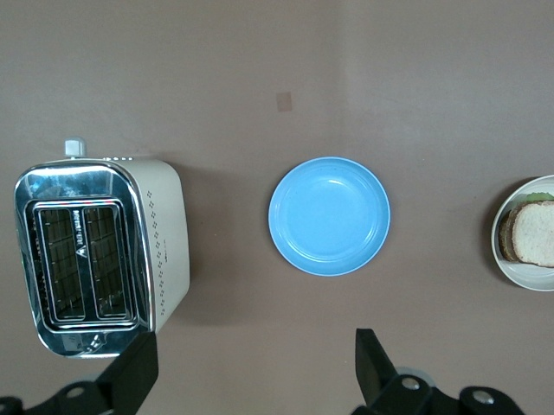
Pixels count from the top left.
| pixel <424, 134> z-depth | 55 centimeters. |
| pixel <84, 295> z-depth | 41 centimeters. |
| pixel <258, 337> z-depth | 60 centimeters. |
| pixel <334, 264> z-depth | 57 centimeters. |
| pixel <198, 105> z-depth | 54 centimeters. |
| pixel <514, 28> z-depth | 52 centimeters. |
